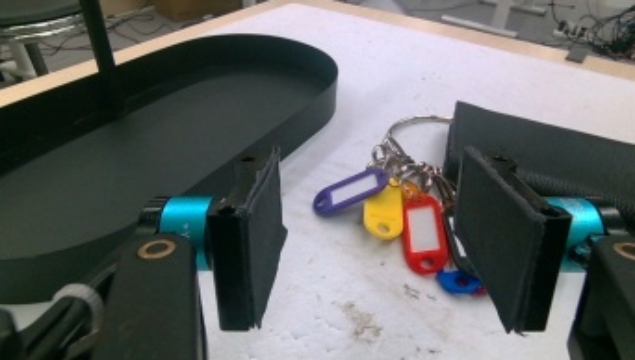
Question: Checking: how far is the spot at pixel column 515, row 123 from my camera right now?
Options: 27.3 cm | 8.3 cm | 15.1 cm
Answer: 27.3 cm

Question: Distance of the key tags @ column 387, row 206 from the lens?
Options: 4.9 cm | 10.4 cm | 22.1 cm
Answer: 22.1 cm

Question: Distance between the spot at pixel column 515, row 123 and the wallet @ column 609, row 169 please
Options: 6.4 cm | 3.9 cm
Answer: 6.4 cm

